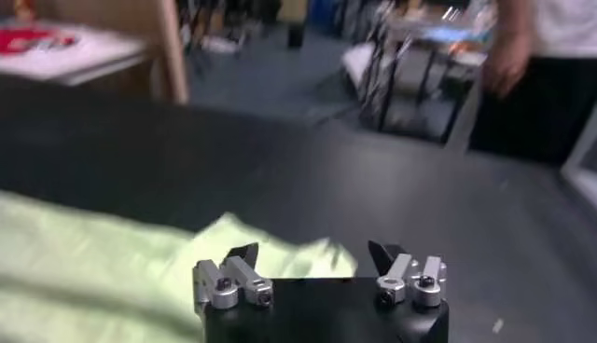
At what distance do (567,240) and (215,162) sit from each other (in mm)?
508

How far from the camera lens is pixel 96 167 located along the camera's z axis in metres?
0.457

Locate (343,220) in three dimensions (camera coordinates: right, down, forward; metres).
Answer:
(0.056, 0.056, 0.400)

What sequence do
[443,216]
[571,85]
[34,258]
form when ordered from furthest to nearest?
[571,85] → [443,216] → [34,258]

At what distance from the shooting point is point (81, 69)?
0.886m

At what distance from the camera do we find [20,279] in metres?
0.276

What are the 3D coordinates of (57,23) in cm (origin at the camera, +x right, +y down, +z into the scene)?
(-109.2, -68.8, 136.4)

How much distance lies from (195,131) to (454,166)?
18.84 inches

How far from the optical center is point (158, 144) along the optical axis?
52.9cm

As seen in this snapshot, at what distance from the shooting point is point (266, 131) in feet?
1.974

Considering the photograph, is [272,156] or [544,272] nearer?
[544,272]

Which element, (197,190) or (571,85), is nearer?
(197,190)

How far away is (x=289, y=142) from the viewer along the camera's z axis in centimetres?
57.3

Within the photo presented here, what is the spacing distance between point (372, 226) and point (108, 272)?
0.296 metres

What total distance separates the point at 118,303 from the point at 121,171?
9.64 inches

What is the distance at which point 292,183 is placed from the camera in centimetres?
46.2

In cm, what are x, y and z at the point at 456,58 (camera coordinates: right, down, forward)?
(76.7, -58.5, 150.1)

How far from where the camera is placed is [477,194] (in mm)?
475

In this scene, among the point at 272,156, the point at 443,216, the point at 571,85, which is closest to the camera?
the point at 443,216

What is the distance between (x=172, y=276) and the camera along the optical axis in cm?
29.5

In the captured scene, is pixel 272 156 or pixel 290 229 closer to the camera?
pixel 290 229

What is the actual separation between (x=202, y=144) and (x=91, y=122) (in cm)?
23.3

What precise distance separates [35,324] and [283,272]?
210 millimetres
